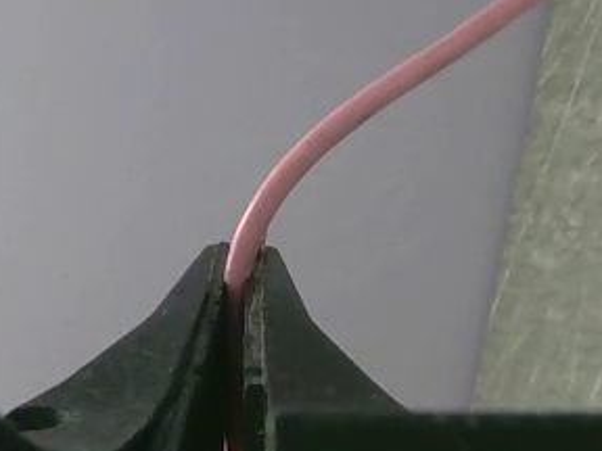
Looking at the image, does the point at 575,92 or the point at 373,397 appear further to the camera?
the point at 575,92

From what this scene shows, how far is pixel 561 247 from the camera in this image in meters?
0.698

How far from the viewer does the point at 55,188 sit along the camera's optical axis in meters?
0.790

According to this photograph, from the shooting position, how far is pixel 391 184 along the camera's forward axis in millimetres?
828

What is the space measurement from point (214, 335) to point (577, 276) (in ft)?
1.977

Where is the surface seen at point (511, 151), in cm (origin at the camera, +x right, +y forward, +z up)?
(21.3, 84.1, 7.6)

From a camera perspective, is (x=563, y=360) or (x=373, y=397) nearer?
(x=373, y=397)

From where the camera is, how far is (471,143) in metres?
0.836

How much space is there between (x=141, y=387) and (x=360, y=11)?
77.7 cm

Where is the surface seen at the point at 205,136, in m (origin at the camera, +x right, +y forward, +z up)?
(-0.094, 0.806, 0.088)

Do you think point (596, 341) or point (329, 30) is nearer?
point (596, 341)

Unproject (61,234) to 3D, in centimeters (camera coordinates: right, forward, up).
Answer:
(-23.2, 79.2, -0.9)

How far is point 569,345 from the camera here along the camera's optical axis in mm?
649

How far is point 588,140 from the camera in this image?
0.686 m

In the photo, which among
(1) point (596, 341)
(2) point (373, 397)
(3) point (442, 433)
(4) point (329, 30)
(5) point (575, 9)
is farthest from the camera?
(4) point (329, 30)

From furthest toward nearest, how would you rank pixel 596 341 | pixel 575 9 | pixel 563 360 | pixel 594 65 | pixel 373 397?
pixel 575 9, pixel 594 65, pixel 563 360, pixel 596 341, pixel 373 397

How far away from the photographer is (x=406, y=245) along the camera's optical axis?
2.725 ft

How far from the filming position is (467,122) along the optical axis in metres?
0.835

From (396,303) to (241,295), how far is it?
0.721 meters

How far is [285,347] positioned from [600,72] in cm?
65.9

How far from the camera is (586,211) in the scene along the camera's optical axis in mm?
667

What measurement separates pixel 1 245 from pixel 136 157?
15.5 cm

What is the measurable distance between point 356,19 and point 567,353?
38.1 centimetres
